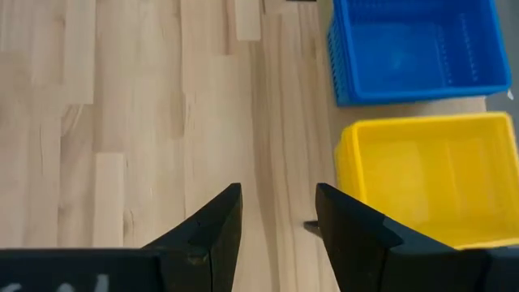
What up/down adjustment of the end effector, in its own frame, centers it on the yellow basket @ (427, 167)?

Down: 8.1 centimetres

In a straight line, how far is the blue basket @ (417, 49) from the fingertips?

About 35.0 centimetres

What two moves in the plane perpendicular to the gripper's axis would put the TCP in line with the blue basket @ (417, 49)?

Right: 20.3 centimetres / up: 5.6 centimetres

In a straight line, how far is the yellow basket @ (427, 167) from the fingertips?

About 29.4 centimetres

